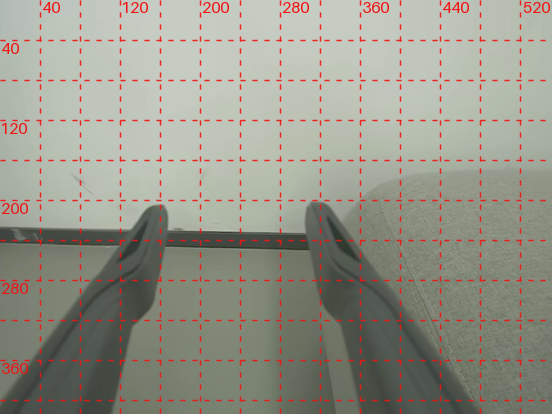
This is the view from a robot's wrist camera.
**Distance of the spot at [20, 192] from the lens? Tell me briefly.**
The camera is 66.5 centimeters from the spot at [20, 192].

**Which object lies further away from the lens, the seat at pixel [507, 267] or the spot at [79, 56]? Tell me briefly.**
The spot at [79, 56], I'd say.

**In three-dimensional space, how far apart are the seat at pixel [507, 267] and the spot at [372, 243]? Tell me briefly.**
Somewhere around 11.1 centimeters.

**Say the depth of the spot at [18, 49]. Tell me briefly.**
Looks like 50.1 centimeters.

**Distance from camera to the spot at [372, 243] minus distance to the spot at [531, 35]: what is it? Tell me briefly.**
Roughly -17.2 centimeters.

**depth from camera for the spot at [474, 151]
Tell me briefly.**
Roughly 65.7 centimeters.

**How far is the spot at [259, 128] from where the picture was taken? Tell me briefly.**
Around 61.1 centimeters.

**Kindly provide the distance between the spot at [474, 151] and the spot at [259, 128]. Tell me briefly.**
Just about 37.2 centimeters.

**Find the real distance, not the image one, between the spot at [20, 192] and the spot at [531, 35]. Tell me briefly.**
It comes to 93.7 centimeters.

